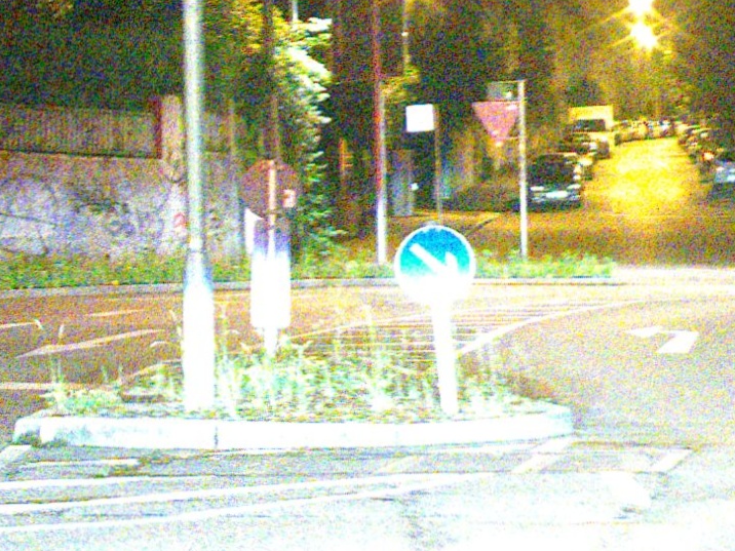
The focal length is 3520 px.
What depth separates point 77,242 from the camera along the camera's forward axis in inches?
1978

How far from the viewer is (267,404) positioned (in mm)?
19487

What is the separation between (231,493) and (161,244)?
35.5m

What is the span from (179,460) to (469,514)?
3470 millimetres

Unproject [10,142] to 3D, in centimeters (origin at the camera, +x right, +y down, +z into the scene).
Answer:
(-497, -186, 4941)

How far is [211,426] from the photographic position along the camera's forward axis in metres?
18.5

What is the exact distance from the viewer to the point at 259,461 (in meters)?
18.0

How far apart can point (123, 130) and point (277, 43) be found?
920 cm

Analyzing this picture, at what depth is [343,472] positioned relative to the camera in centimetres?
1727

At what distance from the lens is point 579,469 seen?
1698 centimetres

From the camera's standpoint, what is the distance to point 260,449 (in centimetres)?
1839

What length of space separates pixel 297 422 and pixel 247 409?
567 millimetres

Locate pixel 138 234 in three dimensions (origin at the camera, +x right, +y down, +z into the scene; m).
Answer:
(-3.32, -0.60, 51.15)

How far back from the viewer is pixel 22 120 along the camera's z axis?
4968 centimetres

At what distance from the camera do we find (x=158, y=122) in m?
51.9

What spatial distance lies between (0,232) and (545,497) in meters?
34.1

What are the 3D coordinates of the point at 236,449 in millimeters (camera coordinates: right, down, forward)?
(-679, 905, 18428)
